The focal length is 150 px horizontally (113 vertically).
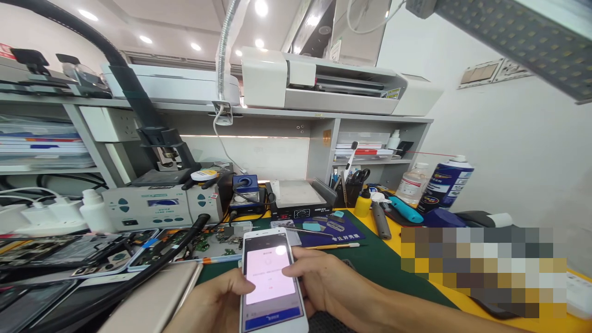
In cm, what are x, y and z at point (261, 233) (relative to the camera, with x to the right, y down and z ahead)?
(-5.2, 14.3, 23.8)

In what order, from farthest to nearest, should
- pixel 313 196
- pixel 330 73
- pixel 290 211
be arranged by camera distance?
pixel 330 73 → pixel 313 196 → pixel 290 211

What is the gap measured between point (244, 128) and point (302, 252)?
1.627 ft

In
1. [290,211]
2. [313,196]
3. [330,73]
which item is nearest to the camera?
[290,211]

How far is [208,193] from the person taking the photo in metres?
0.309

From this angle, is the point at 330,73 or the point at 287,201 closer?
the point at 287,201

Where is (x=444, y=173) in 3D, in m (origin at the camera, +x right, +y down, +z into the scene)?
(0.378, 0.022, 0.371)

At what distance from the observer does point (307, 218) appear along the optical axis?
0.377m

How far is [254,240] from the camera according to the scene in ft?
0.747

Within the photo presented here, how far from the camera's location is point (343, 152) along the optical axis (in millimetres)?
427

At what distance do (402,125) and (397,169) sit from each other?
0.217 metres

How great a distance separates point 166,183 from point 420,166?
66.8 centimetres

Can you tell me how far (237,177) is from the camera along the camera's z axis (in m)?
0.427

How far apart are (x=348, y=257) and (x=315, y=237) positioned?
0.073m

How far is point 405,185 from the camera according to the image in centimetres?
48.4

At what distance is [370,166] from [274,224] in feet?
1.598

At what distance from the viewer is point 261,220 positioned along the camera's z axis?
376mm

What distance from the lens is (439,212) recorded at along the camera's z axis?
0.356m

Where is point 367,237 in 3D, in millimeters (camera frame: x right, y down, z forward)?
(162, 207, 326)

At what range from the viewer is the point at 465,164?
1.167 feet

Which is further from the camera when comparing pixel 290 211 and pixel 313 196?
pixel 313 196

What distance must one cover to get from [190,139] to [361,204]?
58.7 cm
